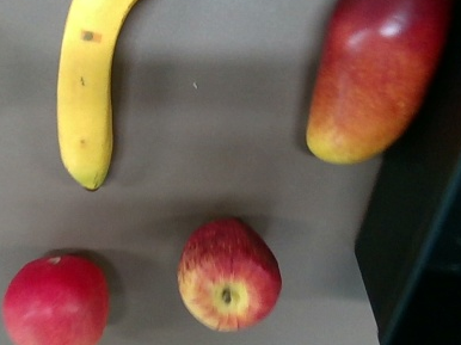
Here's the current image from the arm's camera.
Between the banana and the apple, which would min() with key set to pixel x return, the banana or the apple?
the banana
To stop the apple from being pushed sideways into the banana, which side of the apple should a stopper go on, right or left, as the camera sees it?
left
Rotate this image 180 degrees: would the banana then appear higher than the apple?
no
